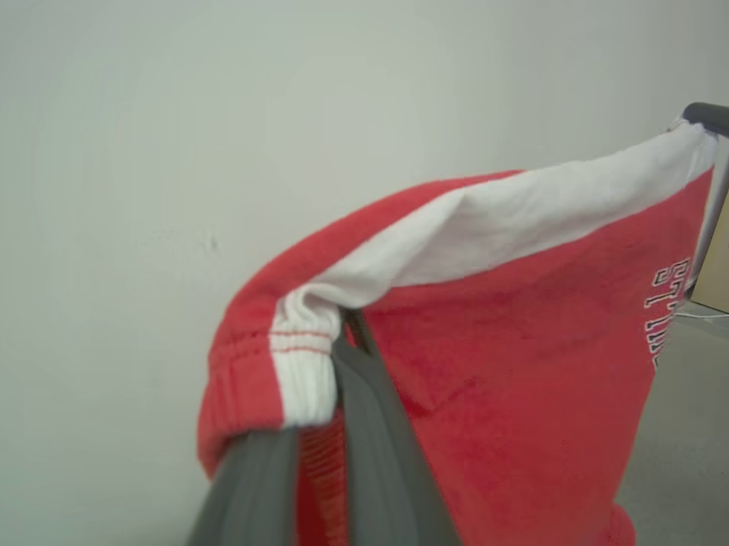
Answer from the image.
<question>Work out how far the pale wall at column 60, row 189 is from the camera's viewpoint. No need to be exact.</question>
<answer>237 mm</answer>
<question>Pixel column 347, row 126 — depth? No need to be exact.</question>
<answer>368 mm</answer>
<question>What's the camera's distance to pixel column 179, row 188? No need to be exact.</question>
<answer>286 mm</answer>
<question>For this image, determine the depth of pixel column 689, row 465. No need to be exact.</question>
<answer>390 mm</answer>
<question>What depth does the camera see pixel column 424, row 96 at? No need to be exact.</question>
<answer>416 mm</answer>
